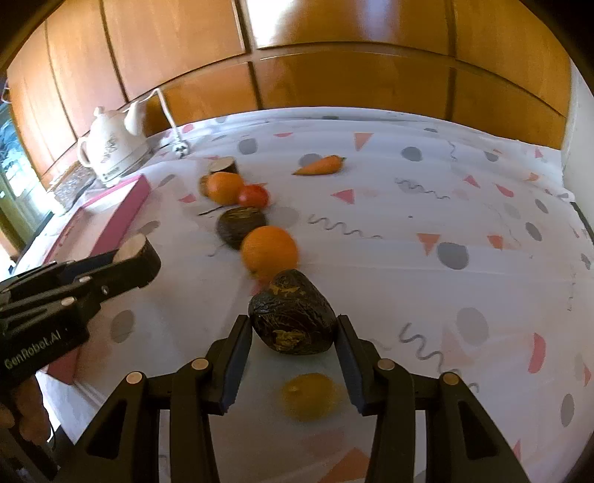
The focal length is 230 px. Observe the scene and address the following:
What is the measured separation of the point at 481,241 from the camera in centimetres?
16.0

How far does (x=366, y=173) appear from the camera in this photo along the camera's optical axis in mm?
246

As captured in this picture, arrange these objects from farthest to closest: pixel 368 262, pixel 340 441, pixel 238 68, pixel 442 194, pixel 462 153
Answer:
pixel 238 68 > pixel 462 153 > pixel 442 194 > pixel 368 262 > pixel 340 441

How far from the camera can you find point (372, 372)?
0.236 ft

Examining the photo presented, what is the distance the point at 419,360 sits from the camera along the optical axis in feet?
0.369

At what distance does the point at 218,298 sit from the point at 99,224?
0.288 meters

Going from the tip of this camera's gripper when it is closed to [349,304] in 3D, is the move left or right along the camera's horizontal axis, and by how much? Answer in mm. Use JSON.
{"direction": "right", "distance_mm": 36}

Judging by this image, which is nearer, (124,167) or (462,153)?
(462,153)

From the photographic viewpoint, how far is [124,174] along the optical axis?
0.386 meters

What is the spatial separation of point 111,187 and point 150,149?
0.134 m

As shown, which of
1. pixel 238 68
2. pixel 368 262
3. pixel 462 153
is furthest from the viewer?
pixel 238 68

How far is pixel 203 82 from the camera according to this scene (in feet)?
1.174

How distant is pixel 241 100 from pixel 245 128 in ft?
0.271

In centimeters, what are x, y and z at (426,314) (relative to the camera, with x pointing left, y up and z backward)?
(-9.0, -3.7, -13.1)

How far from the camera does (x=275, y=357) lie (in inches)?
5.02

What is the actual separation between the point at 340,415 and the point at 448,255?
146mm

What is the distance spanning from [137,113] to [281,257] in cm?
49.4

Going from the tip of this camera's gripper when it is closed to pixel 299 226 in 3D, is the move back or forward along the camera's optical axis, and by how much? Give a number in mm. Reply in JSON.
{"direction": "forward", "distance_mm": 71}

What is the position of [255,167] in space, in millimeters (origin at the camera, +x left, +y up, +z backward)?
(48, 121, -282)

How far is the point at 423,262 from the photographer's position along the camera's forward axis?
0.158 meters

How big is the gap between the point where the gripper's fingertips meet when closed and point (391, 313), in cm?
6.4

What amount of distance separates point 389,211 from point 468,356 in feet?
0.476

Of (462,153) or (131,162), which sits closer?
(462,153)

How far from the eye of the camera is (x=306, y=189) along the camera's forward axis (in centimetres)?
23.6

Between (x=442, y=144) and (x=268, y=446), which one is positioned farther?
(x=442, y=144)

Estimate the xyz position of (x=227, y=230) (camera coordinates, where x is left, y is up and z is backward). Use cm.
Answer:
(5.3, 2.4, -18.1)

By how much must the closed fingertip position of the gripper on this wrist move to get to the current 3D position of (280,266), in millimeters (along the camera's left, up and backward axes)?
(8, 32, -16)
